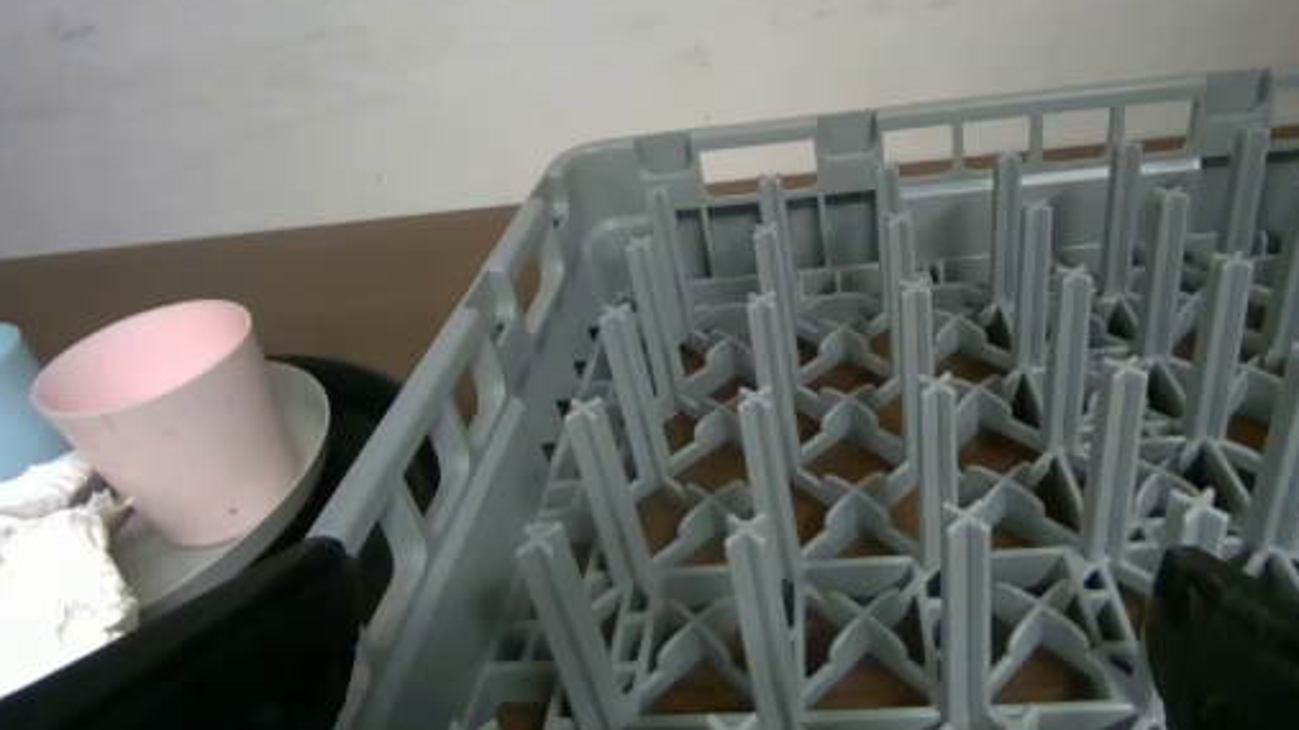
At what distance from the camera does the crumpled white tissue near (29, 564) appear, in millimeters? 269 mm
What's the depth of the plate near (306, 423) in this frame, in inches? 14.7 in
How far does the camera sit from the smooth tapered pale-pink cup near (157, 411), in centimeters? 30.1 cm
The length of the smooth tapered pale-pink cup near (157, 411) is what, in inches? 3.9 in
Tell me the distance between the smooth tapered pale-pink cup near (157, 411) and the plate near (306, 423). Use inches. 3.0 in
